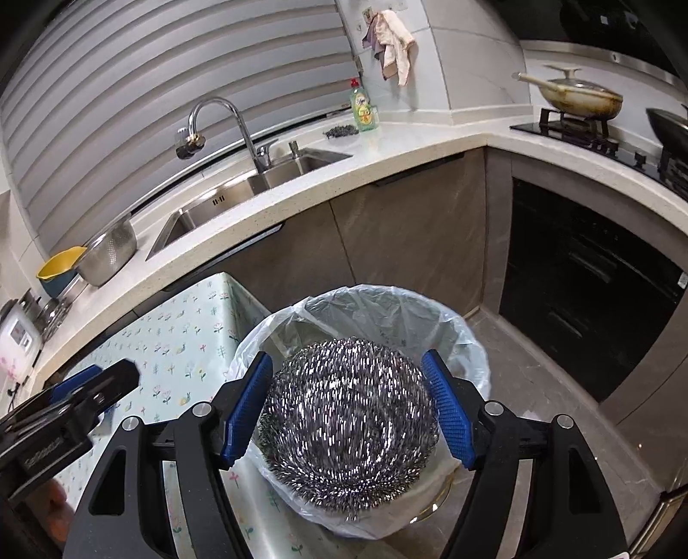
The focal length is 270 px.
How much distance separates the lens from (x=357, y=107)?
2.728 ft

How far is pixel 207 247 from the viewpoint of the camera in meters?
0.47

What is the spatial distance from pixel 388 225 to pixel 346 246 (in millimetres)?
120

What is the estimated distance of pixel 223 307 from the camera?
0.39 meters

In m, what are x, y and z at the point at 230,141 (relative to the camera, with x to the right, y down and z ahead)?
(-0.461, -0.591, 0.875)

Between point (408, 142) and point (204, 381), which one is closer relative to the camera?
point (204, 381)

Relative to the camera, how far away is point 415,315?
12.08 inches

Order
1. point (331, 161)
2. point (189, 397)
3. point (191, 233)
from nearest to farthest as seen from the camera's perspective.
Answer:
1. point (189, 397)
2. point (191, 233)
3. point (331, 161)

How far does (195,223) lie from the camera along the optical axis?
85.2cm

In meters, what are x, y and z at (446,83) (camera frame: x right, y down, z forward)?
(0.312, -0.641, 0.601)

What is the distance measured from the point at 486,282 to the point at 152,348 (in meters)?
1.09

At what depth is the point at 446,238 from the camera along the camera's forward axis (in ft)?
2.48

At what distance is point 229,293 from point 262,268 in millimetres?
141

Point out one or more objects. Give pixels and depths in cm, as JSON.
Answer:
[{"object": "steel scourer", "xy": [348, 426], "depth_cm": 8.2}]

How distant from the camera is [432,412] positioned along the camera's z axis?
0.292ft

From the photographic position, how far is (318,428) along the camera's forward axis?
8.3 cm

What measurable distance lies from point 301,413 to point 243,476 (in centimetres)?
17.3

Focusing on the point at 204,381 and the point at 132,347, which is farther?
the point at 132,347
